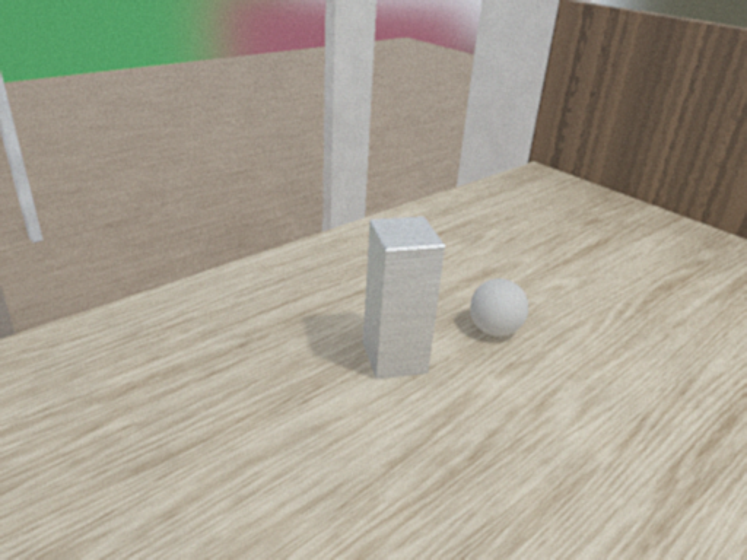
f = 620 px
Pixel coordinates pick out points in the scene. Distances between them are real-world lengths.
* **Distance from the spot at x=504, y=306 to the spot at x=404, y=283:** 12.8 cm
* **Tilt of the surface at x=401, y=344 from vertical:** 0 deg
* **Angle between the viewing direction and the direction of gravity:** 59 deg
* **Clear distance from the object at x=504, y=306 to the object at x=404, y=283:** 5.9 cm
